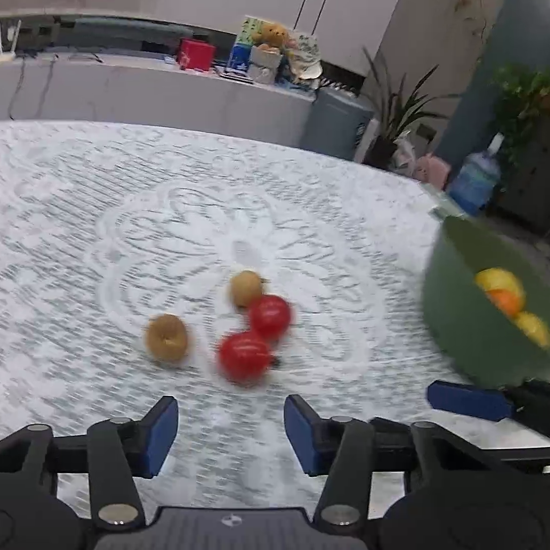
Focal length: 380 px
Query: If a wiper moved rightward across the whole photo, which would it pass later, the brown round fruit @ [165, 338] or the red round fruit @ [269, 312]?
Result: the red round fruit
Query: With the gripper at the image centre, which of its sides is less likely to bump the brown round fruit @ [165, 338], right or left?
Result: right
